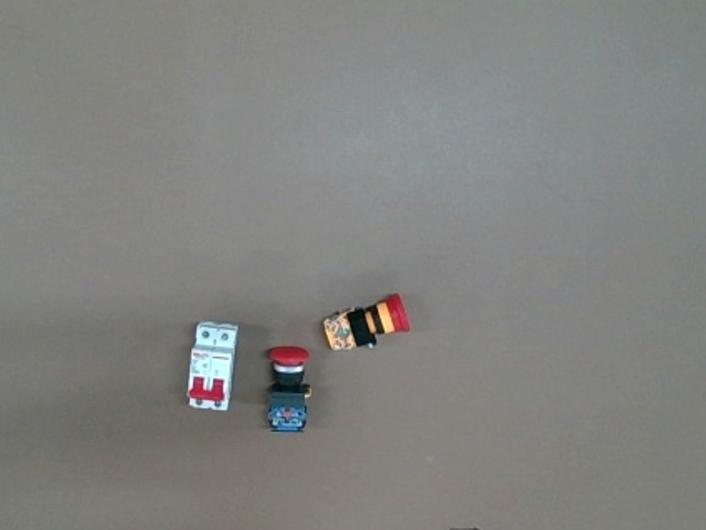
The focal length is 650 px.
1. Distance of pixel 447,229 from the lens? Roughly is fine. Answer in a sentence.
Pixel 447,229 is at a depth of 63 centimeters.
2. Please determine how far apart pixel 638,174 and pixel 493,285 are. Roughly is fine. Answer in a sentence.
The direct distance between pixel 638,174 and pixel 493,285 works out to 17 centimeters.
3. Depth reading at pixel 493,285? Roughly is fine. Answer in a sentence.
From where the picture was taken, pixel 493,285 is about 63 centimeters away.
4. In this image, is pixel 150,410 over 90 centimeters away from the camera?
no
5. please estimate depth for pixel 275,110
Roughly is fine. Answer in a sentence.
Relative to the camera, pixel 275,110 sits at a depth of 61 centimeters.
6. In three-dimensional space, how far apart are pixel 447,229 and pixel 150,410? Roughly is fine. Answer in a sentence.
Pixel 447,229 and pixel 150,410 sit about 34 centimeters from each other.
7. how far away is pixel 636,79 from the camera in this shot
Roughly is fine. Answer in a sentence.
Looking through the camera, pixel 636,79 is about 63 centimeters away.
